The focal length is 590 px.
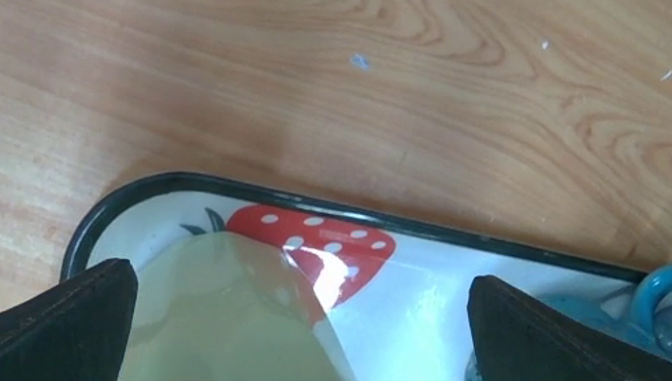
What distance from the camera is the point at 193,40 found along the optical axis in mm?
225

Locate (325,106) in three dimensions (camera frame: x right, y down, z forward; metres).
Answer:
(-0.005, -0.034, 0.242)

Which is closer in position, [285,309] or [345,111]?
[285,309]

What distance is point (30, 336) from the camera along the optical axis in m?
0.092

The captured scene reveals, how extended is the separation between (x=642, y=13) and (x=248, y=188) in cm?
19.1

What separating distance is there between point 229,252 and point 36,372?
0.121 metres

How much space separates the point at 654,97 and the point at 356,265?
0.158m

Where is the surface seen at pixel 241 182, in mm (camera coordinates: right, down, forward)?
(-36, -3, 224)

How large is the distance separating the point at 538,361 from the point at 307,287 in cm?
13.5

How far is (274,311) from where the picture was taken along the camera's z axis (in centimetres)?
17.3

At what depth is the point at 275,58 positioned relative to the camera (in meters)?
0.234

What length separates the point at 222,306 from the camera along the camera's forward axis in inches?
6.83

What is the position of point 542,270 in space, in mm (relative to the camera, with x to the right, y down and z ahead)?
(91, 36, 267)

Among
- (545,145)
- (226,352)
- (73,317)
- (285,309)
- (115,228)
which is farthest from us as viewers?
(545,145)

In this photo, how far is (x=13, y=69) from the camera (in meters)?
0.211

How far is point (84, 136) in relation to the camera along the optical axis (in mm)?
221

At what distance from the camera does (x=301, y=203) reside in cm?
23.2

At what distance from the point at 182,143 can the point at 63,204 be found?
0.052 metres

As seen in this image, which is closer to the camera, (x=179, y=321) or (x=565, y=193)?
(x=179, y=321)

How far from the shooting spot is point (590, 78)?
270mm

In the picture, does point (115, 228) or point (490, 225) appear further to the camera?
point (490, 225)

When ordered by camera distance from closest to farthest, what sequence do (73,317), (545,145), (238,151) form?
1. (73,317)
2. (238,151)
3. (545,145)
